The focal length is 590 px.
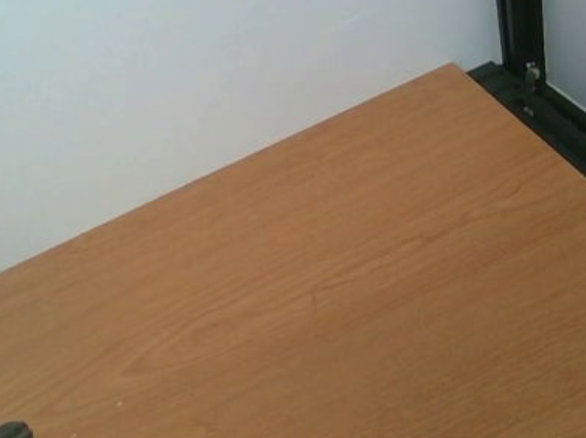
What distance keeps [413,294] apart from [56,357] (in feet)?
0.915

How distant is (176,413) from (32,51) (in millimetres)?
291

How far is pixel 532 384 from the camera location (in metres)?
0.309

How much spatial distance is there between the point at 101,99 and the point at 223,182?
0.125 metres

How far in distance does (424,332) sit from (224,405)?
0.134 metres

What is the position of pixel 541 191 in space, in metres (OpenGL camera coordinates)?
(0.174, 0.019, -0.405)

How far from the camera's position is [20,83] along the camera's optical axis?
469 millimetres

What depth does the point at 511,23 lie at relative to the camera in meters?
0.522

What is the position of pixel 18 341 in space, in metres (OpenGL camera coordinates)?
(-0.225, -0.101, -0.486)

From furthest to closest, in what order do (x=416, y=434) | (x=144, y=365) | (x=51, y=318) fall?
(x=51, y=318)
(x=144, y=365)
(x=416, y=434)

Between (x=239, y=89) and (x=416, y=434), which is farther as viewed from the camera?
(x=239, y=89)

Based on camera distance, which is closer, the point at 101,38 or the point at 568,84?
the point at 101,38

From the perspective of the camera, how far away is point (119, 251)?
0.527 meters

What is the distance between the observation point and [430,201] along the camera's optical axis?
0.436 metres

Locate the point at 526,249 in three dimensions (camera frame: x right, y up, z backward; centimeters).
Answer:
(15.1, -2.0, -37.4)

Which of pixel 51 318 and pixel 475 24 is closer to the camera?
pixel 51 318

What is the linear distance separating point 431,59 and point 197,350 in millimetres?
338

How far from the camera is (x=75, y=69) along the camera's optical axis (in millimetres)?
473

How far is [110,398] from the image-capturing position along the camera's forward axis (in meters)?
0.408

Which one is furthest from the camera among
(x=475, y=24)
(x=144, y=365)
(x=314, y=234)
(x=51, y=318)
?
(x=475, y=24)

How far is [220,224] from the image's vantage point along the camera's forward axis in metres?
0.503

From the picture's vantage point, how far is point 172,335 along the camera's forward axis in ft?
1.410

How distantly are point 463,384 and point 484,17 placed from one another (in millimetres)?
357
